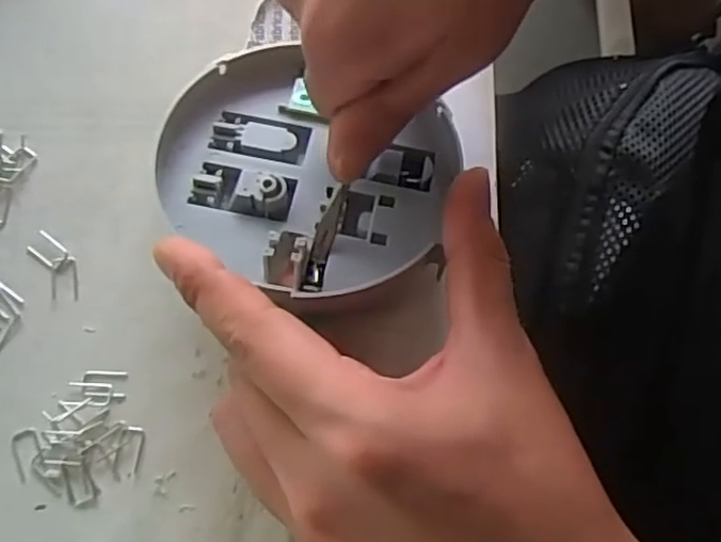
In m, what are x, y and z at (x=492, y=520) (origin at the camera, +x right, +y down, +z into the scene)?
(0.034, 0.064, 0.183)

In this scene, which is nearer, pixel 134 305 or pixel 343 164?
pixel 343 164

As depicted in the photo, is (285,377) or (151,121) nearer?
(285,377)

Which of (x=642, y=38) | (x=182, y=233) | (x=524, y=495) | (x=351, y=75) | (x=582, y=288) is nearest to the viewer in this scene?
(x=524, y=495)

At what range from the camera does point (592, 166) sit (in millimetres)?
339

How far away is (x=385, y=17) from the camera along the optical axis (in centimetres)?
19.1

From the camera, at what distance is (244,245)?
0.785 ft

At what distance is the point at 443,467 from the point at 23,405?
0.518ft

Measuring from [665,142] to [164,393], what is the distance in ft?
0.83

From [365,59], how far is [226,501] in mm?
153

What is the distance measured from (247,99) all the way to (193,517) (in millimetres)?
151

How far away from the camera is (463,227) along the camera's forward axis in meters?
0.22

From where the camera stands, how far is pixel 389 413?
0.18 metres

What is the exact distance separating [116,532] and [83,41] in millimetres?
193

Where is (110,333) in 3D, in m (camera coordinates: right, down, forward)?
(-0.092, 0.023, 0.260)

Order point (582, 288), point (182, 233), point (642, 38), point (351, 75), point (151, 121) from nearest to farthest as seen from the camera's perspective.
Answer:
point (351, 75)
point (182, 233)
point (151, 121)
point (582, 288)
point (642, 38)

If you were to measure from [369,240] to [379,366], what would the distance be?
44 mm

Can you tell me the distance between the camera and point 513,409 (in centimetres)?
19.7

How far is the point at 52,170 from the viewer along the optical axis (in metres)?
0.28

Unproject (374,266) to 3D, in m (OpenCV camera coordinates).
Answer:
(0.005, -0.002, 0.238)

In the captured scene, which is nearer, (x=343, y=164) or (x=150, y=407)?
(x=343, y=164)

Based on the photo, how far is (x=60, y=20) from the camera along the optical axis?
0.29 m

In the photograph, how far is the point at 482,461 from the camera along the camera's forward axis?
0.605 feet
